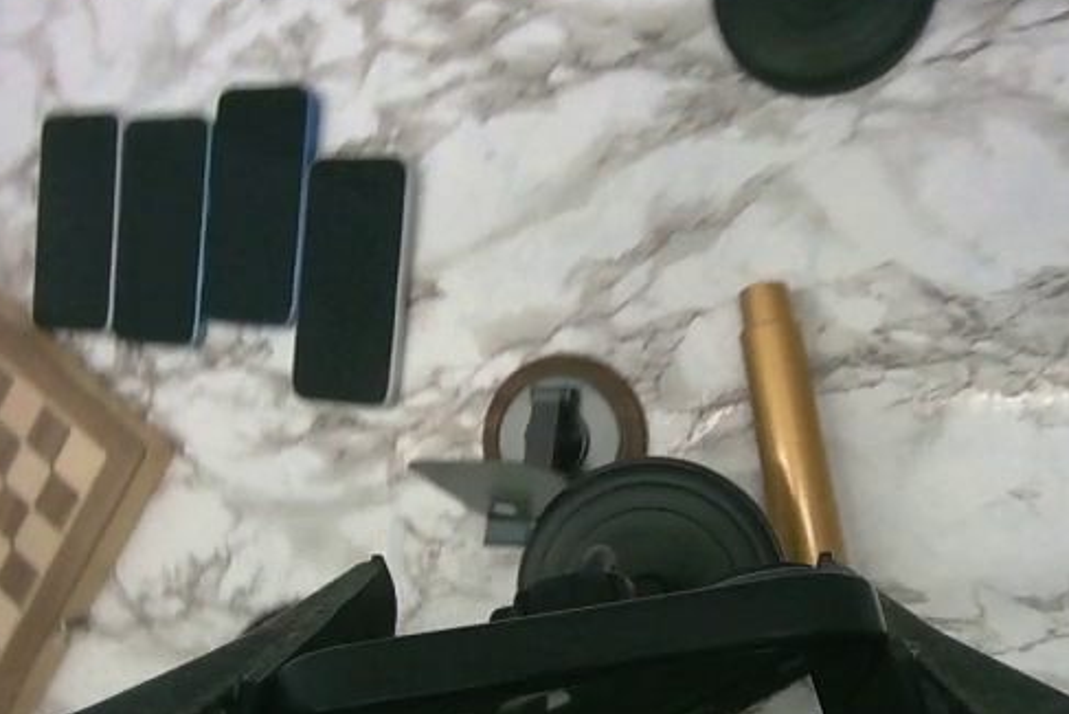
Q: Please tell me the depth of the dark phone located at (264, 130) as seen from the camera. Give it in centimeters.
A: Approximately 52.0 centimeters
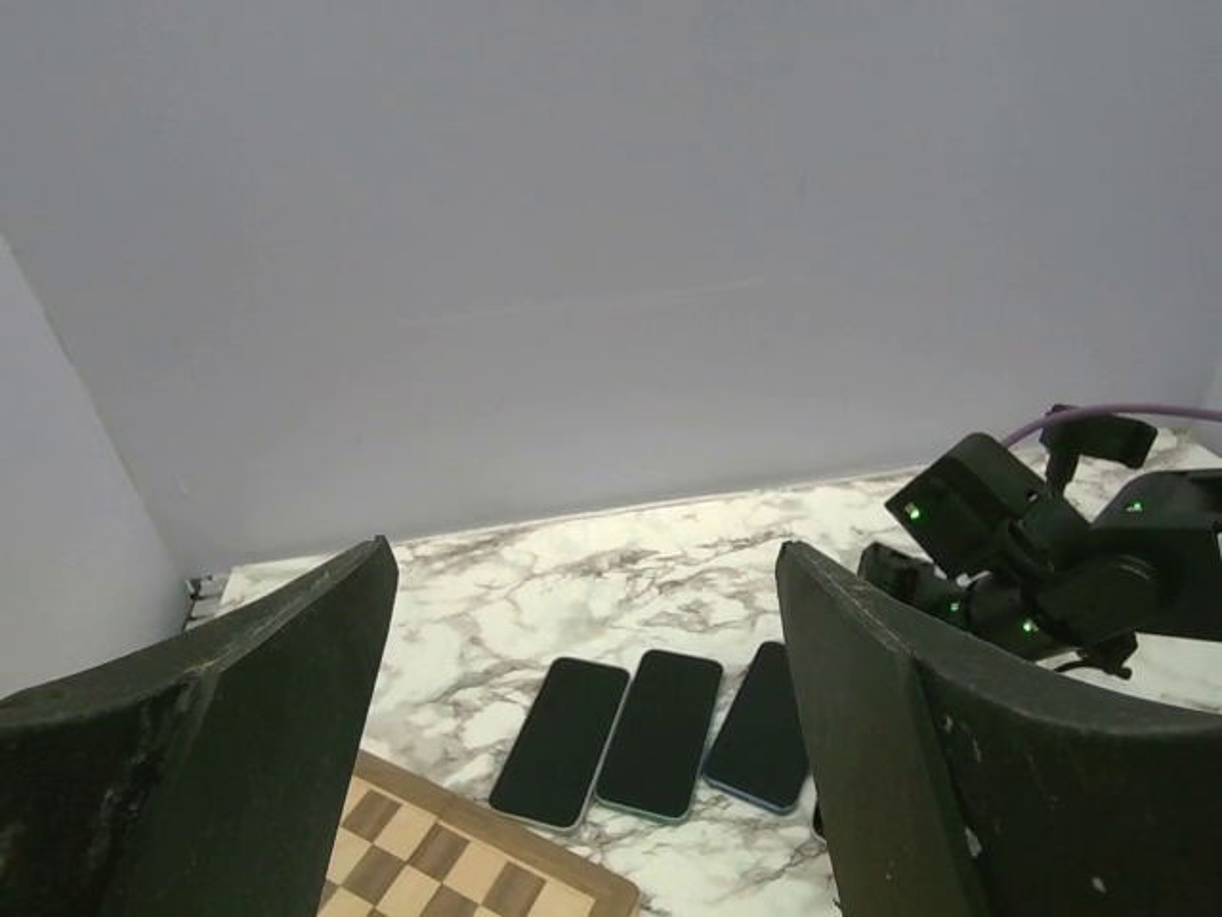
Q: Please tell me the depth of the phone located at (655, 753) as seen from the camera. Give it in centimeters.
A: Approximately 56.1 centimeters
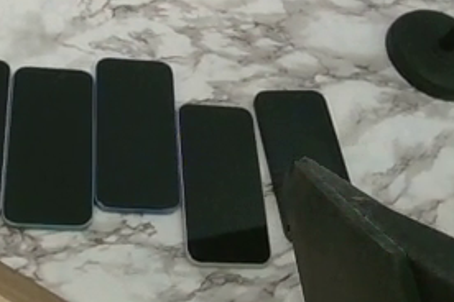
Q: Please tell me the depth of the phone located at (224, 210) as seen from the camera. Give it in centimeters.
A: Approximately 53.0 centimeters
